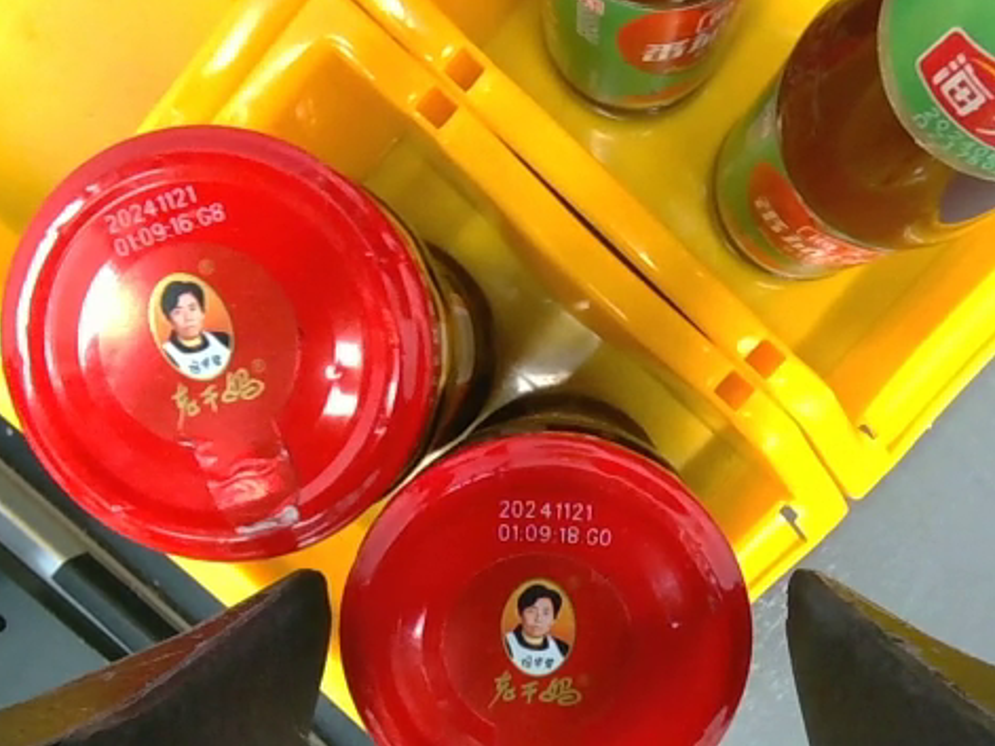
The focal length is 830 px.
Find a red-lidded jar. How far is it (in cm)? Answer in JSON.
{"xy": [241, 351], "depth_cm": 12.0}
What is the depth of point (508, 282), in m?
0.252
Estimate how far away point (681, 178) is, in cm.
24.8
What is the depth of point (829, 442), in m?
0.198
